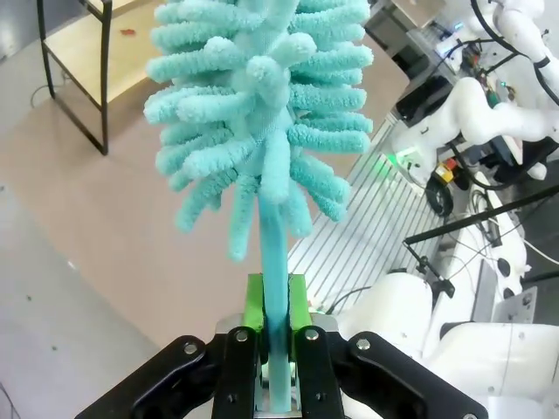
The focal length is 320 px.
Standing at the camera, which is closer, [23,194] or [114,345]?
[23,194]

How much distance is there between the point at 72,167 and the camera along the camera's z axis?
0.50m

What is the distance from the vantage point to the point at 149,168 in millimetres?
573

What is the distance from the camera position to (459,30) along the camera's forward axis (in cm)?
153.7

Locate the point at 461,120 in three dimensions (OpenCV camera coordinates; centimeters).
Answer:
(57.4, -29.9, 86.2)

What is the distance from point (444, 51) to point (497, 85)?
0.74 metres

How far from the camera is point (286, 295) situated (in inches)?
4.84

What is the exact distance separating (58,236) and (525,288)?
1.79 meters

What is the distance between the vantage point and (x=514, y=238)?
49.92 inches

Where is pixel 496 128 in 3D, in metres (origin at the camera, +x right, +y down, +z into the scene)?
(0.676, -0.268, 0.806)

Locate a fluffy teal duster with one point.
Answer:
(254, 114)

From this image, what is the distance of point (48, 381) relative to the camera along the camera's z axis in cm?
95.6

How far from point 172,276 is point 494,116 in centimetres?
99.2

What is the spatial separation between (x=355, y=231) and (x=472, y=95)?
585mm

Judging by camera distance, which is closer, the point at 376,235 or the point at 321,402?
the point at 321,402

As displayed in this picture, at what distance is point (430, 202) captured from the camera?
45.50 inches

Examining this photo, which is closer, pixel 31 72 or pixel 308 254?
pixel 308 254

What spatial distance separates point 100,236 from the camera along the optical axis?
1.641 feet
